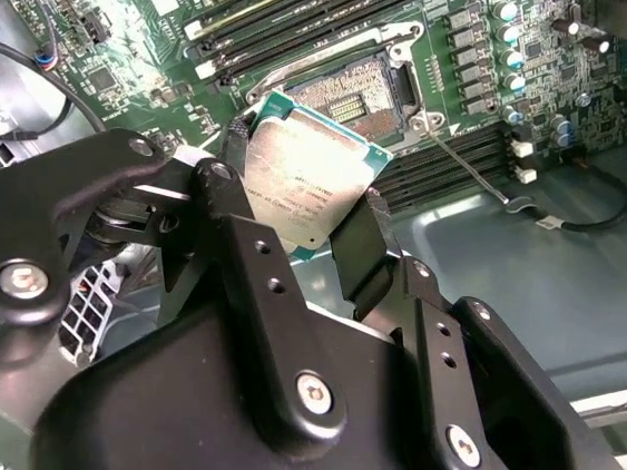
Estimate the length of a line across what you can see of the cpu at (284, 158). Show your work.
Real size ~ 4.9 cm
Opposite edges: (236, 120), (349, 211)
Apparent size = sqrt((349 - 236)**2 + (211 - 120)**2) = 145 px
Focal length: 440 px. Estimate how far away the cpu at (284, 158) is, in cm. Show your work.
Depth = focal length * real size / apparent size = 440 * 4.9 / 145 = 14.9 cm
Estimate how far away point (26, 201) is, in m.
0.076
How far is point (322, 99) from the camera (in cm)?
25.2
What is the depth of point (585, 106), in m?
0.258
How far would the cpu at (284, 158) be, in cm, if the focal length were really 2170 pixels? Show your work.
Depth = focal length * real size / apparent size = 2170 * 4.9 / 145 = 73.3 cm
